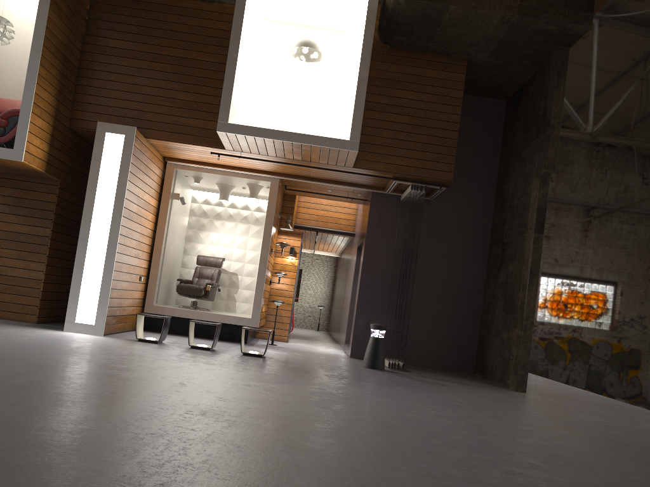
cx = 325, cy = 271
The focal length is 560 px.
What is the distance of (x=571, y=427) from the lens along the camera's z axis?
218 inches

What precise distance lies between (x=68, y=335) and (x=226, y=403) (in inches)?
163

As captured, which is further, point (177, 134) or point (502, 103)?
point (502, 103)

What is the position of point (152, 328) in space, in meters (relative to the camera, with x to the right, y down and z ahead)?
(-3.07, 1.01, 10.00)

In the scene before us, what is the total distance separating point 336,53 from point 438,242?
12.4 feet

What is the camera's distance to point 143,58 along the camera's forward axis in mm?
8799

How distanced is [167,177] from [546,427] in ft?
24.4

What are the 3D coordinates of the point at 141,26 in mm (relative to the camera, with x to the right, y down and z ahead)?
(-2875, -3844, 8826)

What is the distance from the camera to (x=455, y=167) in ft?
33.8

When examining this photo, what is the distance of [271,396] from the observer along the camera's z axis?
16.4 feet

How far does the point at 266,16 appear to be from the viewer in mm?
9628

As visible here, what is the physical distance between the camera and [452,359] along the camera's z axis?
1011 cm

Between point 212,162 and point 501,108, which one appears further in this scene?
point 501,108

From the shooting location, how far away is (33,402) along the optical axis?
140 inches

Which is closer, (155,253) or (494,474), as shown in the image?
(494,474)

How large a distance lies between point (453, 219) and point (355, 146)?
10.3 feet

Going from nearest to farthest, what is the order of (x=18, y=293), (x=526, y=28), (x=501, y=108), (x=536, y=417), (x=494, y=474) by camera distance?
(x=494, y=474) → (x=536, y=417) → (x=526, y=28) → (x=18, y=293) → (x=501, y=108)

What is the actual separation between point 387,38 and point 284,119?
7.03 ft

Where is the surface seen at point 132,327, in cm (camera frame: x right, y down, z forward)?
(-322, 94, 940)

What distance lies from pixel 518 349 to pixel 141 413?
20.0 ft

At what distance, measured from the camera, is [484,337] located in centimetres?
985

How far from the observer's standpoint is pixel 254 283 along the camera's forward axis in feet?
38.0

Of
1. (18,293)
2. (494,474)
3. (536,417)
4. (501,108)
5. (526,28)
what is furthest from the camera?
(501,108)
